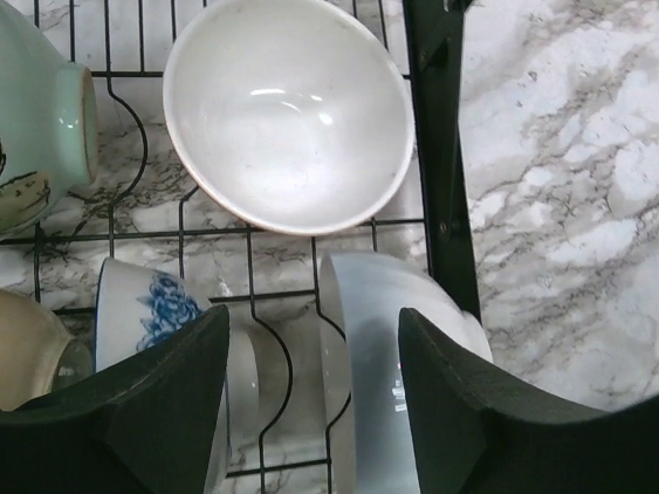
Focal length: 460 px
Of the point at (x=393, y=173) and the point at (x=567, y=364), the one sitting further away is the point at (x=567, y=364).
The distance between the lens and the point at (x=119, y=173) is 26.7cm.
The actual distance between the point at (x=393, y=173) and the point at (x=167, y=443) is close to 16.4cm.
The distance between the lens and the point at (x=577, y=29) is 33.8cm.
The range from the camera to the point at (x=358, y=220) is 20.5cm.
